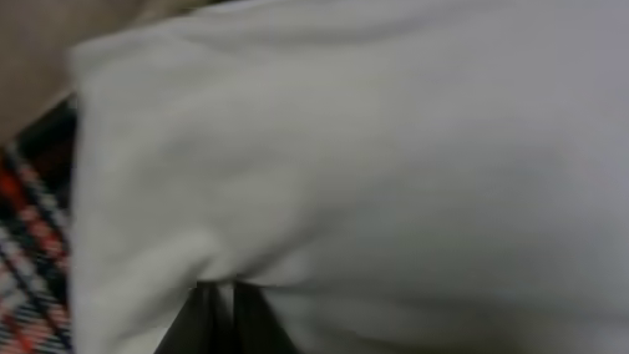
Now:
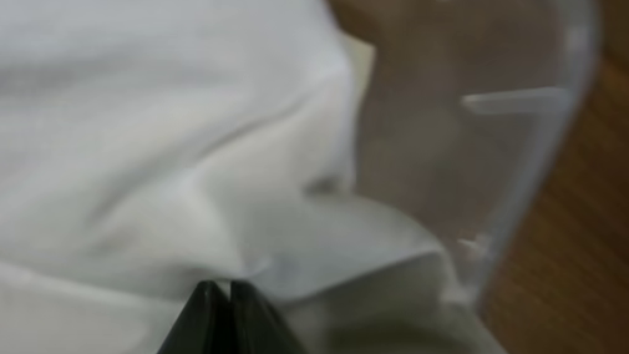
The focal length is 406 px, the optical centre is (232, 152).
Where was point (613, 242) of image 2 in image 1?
out of view
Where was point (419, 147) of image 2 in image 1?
out of view
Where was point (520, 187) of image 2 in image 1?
out of view
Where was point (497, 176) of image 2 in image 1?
out of view
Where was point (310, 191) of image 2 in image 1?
out of view
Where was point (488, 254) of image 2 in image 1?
out of view
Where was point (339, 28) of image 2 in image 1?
out of view
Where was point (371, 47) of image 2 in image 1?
out of view
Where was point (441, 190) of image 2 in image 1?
out of view
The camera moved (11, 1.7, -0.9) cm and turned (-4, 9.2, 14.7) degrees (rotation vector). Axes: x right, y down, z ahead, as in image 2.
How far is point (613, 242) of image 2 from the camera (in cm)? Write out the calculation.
Match in image 1: out of view, so can't triangulate
Depth by eye ≈ 28.0 cm
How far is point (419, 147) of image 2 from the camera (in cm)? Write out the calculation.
Match in image 1: out of view, so can't triangulate
Depth by eye ≈ 25.3 cm
